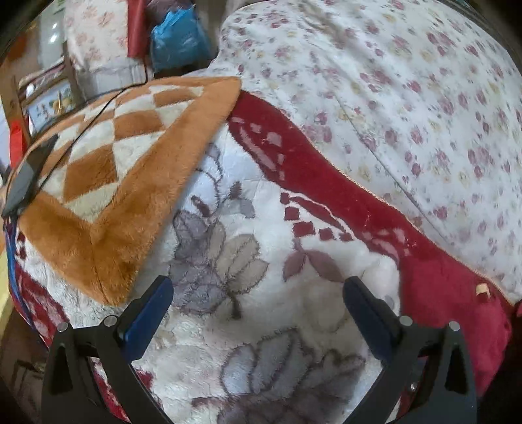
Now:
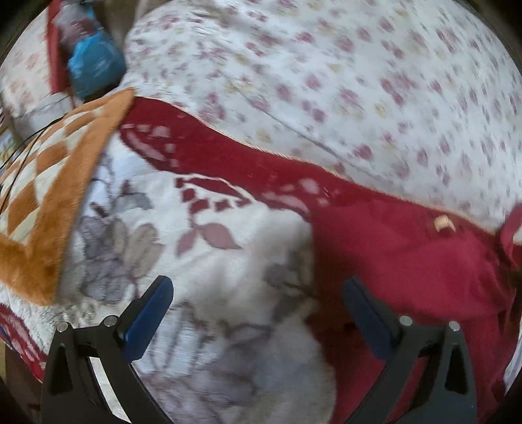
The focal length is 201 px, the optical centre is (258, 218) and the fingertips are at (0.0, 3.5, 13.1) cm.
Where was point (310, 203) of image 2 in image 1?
[399, 252]
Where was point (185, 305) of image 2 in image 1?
[294, 331]
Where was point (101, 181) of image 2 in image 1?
[207, 175]
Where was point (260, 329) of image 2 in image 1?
[361, 360]
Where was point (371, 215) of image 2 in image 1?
[440, 273]
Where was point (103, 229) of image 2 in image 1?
[204, 230]
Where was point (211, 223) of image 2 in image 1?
[316, 251]
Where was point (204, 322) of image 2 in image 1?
[312, 350]
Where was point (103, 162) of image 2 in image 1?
[211, 154]
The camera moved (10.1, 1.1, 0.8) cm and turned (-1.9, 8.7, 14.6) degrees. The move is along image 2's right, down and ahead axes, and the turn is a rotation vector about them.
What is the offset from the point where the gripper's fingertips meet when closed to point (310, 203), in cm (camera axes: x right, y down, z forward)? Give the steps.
Match in image 1: (399, 252)
Lens distortion: too large to triangulate
Estimated depth ≈ 24.7 cm
Right of the camera ≈ 6.6 cm
Down from the camera ≈ -1.9 cm
Offset = (right, down, depth) - fingertips = (6.6, -1.9, 24.7) - (0.0, 3.5, 13.1) = (6.6, -5.4, 11.6) cm
Between the fingers? no
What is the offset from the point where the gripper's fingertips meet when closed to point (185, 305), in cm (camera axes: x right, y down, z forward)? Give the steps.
Match in image 1: (294, 331)
Lens distortion: too large to triangulate
Estimated depth ≈ 16.6 cm
Right of the camera ≈ -6.7 cm
Down from the camera ≈ 8.0 cm
Offset = (right, down, depth) - fingertips = (-6.7, 8.0, 16.6) - (0.0, 3.5, 13.1) = (-6.7, 4.5, 3.5) cm
Between the fingers? no
